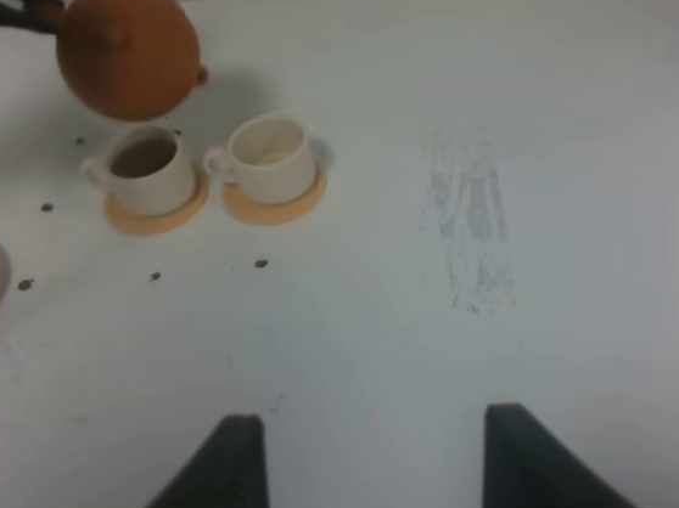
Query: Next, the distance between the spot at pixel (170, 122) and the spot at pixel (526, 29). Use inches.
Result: 11.8 in
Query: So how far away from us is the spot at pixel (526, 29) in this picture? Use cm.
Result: 60.8 cm
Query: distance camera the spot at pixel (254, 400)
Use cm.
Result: 41.0 cm
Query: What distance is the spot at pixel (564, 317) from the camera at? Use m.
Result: 0.418 m
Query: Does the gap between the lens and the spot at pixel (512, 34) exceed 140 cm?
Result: no
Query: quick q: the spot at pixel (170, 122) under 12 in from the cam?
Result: no
